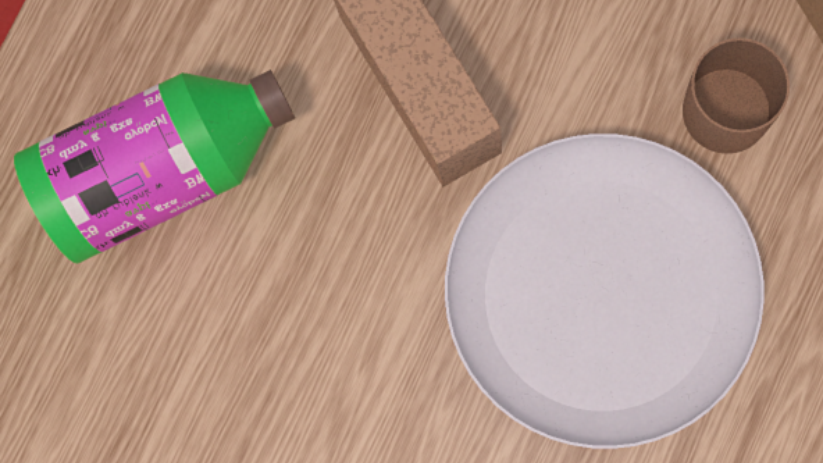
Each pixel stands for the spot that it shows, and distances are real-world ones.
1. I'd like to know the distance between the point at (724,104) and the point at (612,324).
14.5cm.
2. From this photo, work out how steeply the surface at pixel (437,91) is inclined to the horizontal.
0°.
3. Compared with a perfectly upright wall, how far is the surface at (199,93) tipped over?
49°.
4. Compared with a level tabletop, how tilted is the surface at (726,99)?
0°.
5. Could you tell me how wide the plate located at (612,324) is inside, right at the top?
17.3cm.
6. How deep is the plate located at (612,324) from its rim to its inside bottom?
2.2cm.
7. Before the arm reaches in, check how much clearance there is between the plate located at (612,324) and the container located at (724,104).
1.7cm.
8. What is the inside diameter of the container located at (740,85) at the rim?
5.1cm.
